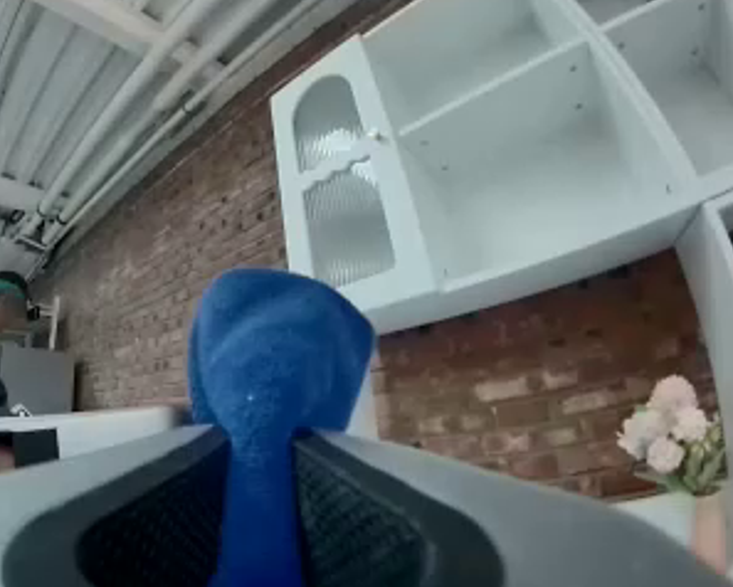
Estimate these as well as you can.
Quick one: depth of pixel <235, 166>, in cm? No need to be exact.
about 147 centimetres
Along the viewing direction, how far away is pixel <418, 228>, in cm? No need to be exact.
about 65 centimetres
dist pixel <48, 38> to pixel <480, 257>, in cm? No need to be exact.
about 224 centimetres
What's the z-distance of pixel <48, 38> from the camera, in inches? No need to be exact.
about 46 inches
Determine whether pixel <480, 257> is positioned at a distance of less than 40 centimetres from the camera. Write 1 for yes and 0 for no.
0
